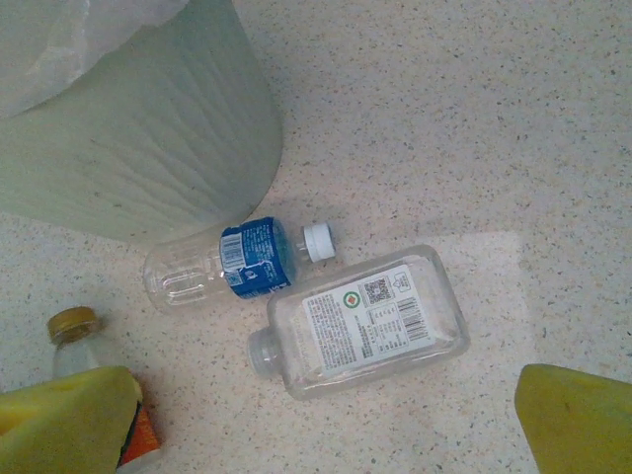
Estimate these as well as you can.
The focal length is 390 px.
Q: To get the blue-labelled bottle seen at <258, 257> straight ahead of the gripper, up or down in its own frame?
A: Down
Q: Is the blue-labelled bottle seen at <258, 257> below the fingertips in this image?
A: No
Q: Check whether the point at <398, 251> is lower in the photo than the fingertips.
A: No
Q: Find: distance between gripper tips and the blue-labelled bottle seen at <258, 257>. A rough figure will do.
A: About 22 centimetres
